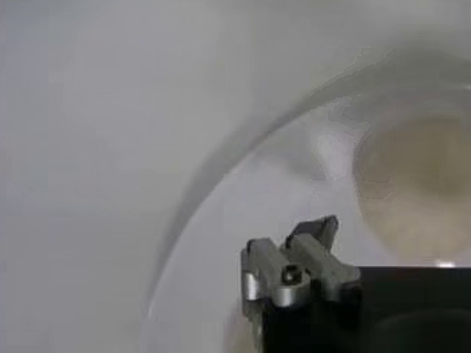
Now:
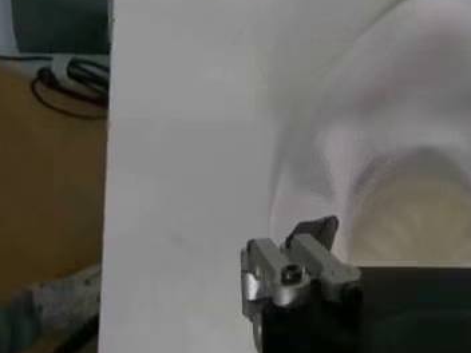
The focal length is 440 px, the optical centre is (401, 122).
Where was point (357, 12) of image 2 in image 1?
[234, 134]
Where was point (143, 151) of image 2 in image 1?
[1, 289]
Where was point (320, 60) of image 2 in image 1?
[197, 183]
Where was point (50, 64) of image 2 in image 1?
out of view
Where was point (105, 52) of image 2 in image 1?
hidden
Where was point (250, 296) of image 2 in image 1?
on the gripper
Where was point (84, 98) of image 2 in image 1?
out of view
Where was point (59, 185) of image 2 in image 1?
out of view
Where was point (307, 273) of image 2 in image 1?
on the gripper
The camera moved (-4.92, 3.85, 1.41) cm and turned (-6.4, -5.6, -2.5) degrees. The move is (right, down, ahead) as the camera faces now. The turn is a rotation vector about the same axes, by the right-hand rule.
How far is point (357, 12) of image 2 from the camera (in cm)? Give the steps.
In image 1: (234, 134)
Lens distortion: small
Corrected for the turn = (234, 134) rotated by (6.4, 5.6, 2.5) degrees = (282, 79)
Shift in x = 282 - 357 = -75 px
Pixels from centre = 282 - 401 = -119 px
Depth = (focal length * move right - pixels from centre * move ahead) / shift = (440 * (-4.92) - (-119) * 1.41) / (-75) = (-2164.8 - (-167.79)) / (-75) = -1997.01 / (-75) = 26.6 cm
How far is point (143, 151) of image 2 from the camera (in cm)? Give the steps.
In image 1: (1, 289)
Lens distortion: small
Corrected for the turn = (1, 289) rotated by (6.4, 5.6, 2.5) degrees = (79, 210)
Shift in x = 79 - 143 = -64 px
Pixels from centre = 79 - 401 = -322 px
Depth = (focal length * move right - pixels from centre * move ahead) / shift = (440 * (-4.92) - (-322) * 1.41) / (-64) = (-2164.8 - (-454.02)) / (-64) = -1710.78 / (-64) = 26.7 cm
